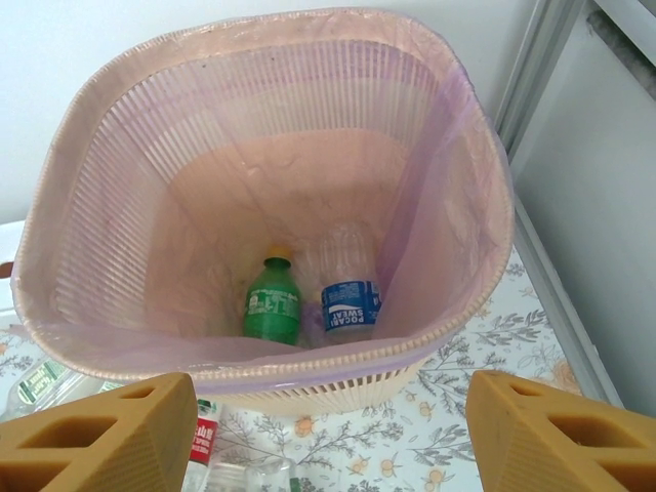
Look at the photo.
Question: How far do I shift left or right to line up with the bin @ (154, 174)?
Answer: left by 5.6 inches

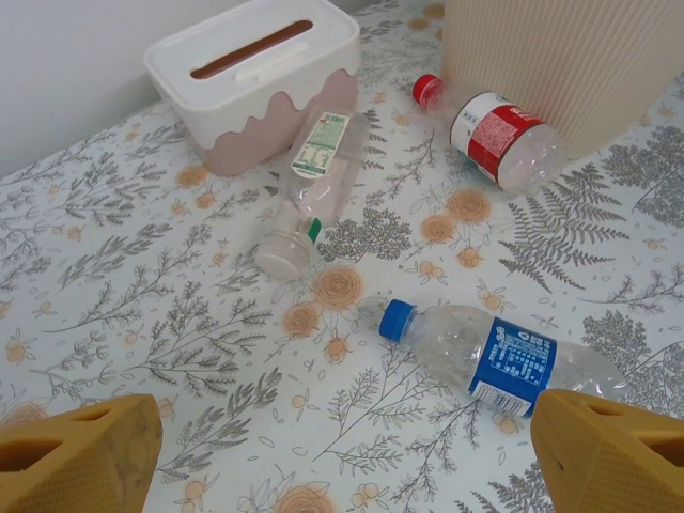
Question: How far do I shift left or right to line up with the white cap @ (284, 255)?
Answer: left by 1.8 inches

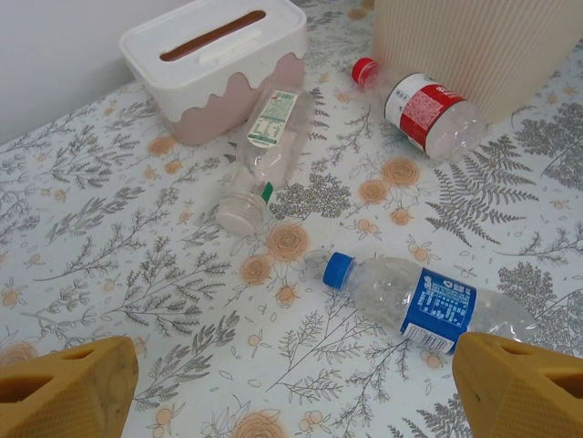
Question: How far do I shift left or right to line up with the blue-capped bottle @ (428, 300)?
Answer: right by 3.9 inches

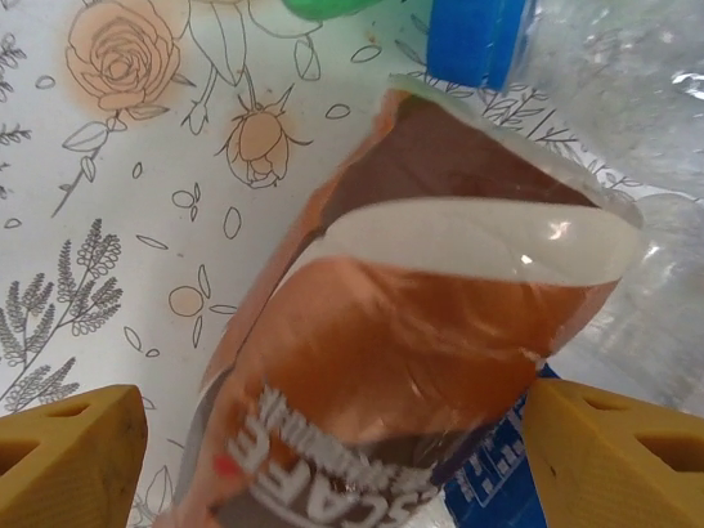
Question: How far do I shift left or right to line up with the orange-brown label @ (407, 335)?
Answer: right by 0.4 inches

